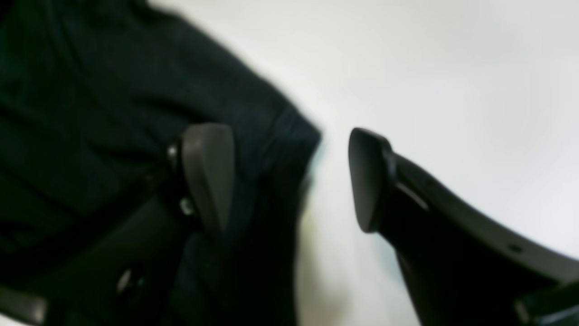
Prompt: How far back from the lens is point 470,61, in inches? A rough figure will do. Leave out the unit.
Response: 6

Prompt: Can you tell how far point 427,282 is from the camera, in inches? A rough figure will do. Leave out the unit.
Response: 3

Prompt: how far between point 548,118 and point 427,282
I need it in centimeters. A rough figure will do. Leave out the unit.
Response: 13

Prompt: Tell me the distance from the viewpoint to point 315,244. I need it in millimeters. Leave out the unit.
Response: 126

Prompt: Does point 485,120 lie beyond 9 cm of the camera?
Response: Yes.

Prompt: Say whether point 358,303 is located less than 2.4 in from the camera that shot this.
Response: No.

